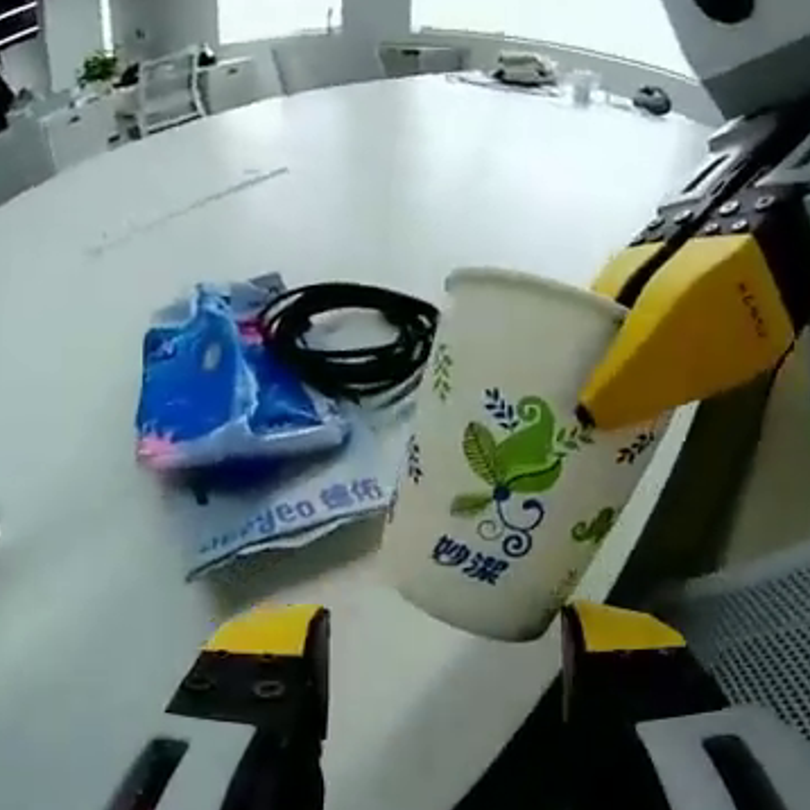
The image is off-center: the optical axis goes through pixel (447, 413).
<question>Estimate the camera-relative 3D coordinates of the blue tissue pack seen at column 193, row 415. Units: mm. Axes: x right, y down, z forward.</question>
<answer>-132, 7, 226</answer>
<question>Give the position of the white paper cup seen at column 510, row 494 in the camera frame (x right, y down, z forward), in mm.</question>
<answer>13, 19, 98</answer>
